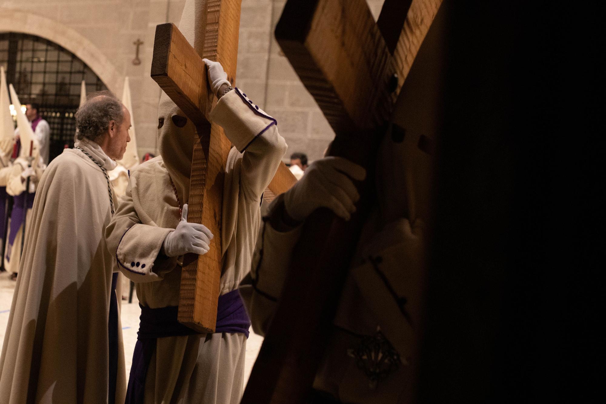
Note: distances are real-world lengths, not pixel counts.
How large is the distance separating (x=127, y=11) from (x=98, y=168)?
8487 millimetres

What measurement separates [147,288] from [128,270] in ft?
0.58

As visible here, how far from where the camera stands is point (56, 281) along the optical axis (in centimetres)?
240

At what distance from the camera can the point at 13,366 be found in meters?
2.38

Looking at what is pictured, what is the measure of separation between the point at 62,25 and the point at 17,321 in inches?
395

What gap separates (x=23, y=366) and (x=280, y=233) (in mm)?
1981

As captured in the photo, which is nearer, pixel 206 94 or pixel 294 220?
pixel 294 220

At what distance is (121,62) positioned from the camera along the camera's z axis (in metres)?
10.4

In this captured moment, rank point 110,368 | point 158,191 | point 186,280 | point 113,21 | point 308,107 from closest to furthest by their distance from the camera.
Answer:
point 186,280 < point 158,191 < point 110,368 < point 308,107 < point 113,21

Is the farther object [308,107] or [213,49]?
[308,107]

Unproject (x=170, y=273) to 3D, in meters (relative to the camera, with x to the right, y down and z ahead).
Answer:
(-0.48, 0.26, 1.92)

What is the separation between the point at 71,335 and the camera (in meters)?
2.36

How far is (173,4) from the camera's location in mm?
8375

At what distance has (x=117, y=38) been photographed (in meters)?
10.5

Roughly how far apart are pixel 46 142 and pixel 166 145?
28.3ft

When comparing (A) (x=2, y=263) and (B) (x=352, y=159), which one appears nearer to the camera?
(B) (x=352, y=159)

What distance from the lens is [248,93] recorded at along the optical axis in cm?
831

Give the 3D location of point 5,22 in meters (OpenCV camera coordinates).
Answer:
(-6.37, -3.84, 11.32)

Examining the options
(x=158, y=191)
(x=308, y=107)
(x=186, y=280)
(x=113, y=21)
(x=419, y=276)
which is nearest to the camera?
(x=419, y=276)

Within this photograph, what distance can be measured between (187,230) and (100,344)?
3.54 ft

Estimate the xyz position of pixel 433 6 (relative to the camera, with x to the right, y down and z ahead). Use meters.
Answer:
(0.23, -0.35, 0.94)

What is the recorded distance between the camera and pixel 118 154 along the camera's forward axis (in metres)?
2.79

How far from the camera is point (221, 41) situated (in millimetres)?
1727
